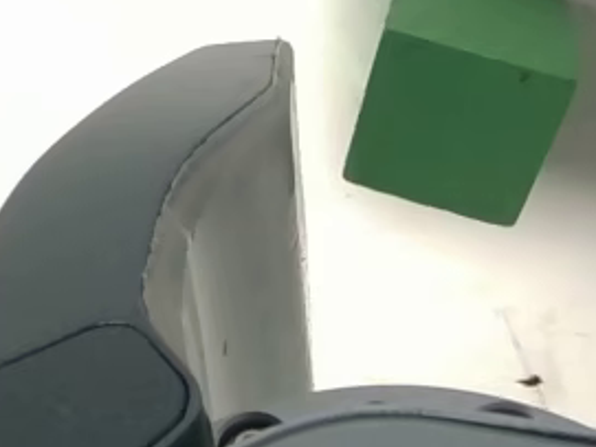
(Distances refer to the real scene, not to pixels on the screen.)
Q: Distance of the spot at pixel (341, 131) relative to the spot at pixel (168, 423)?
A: 0.171 m.
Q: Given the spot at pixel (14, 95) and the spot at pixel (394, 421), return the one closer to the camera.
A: The spot at pixel (394, 421).
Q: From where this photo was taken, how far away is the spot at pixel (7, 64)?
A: 0.243 m.
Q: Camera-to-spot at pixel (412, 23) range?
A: 0.172 m.
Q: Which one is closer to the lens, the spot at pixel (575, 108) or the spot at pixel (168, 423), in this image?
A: The spot at pixel (168, 423).
